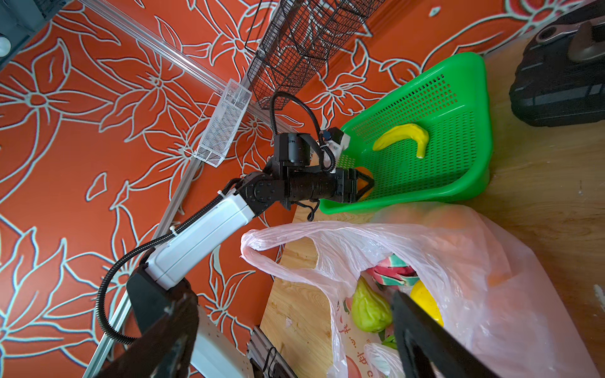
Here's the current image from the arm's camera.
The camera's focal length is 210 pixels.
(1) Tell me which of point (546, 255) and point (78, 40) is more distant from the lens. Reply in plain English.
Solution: For point (546, 255) versus point (78, 40), the deeper object is point (78, 40).
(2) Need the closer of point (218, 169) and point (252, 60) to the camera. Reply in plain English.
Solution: When point (218, 169) and point (252, 60) are compared by distance to the camera, the closer is point (252, 60).
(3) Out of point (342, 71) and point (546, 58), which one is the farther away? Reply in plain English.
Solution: Comparing how far point (342, 71) and point (546, 58) are from the camera, the farther is point (342, 71).
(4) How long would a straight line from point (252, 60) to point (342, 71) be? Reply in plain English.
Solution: The vector from point (252, 60) to point (342, 71) has a length of 26.5cm.
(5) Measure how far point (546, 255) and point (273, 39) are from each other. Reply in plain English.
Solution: The 3D distance between point (546, 255) and point (273, 39) comes to 65.1cm.
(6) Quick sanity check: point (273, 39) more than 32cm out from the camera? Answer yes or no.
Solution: Yes.
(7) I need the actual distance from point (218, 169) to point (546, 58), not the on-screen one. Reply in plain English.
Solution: As the crow flies, point (218, 169) to point (546, 58) is 82.4cm.
